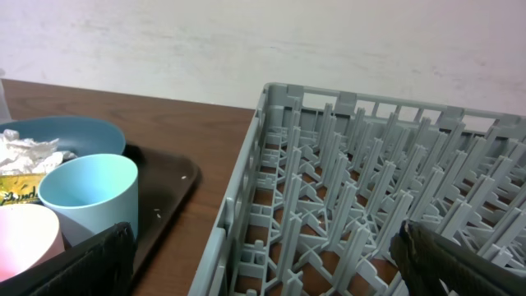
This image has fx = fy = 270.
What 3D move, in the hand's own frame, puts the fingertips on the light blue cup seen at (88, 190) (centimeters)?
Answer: left by 17, then down by 8, then forward by 15
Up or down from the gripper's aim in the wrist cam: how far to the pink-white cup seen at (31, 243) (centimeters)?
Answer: down by 8
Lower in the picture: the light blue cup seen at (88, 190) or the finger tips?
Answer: the finger tips
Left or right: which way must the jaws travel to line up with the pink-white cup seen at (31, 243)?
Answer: left
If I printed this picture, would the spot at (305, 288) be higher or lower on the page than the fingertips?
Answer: lower
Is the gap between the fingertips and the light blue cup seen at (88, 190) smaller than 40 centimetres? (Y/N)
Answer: Y
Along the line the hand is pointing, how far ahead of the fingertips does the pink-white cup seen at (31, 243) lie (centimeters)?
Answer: 8
